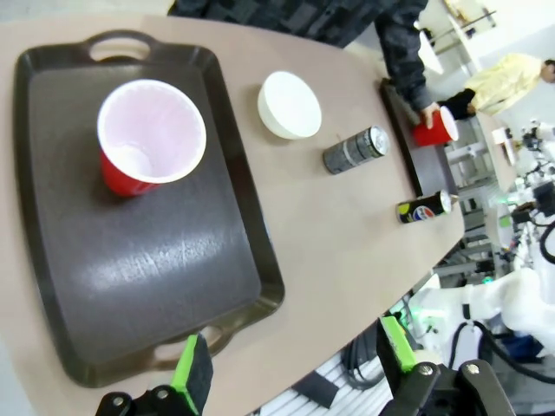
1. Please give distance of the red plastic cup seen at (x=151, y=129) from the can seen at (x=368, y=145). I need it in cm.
34.2cm
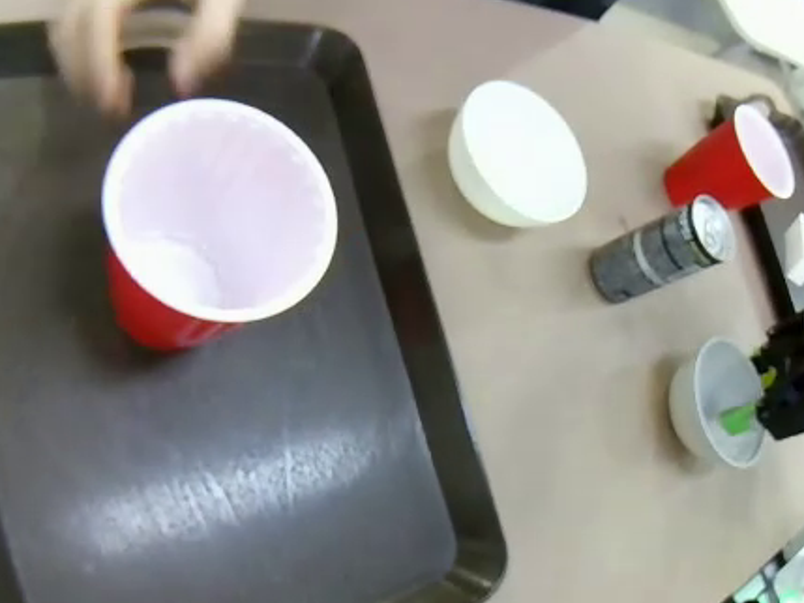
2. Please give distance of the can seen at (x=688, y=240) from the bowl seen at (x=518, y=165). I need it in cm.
14.2cm
